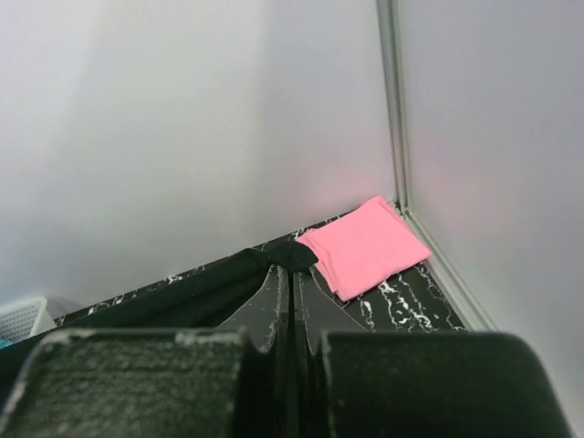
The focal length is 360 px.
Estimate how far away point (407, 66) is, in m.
0.652
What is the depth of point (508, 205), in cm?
49.8
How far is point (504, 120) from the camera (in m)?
0.444
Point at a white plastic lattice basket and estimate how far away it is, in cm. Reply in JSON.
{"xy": [25, 318], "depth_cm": 89.9}
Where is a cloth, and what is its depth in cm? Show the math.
Location: (368, 245)
Endpoints: (319, 270), (404, 224)
Span in the image = √((404 − 319)² + (270 − 224)²) = 97 px
Physical span ≈ 22.6 cm
Depth = focal length × physical span ÷ span in the image = 360 × 22.6 ÷ 97 = 83.9 cm
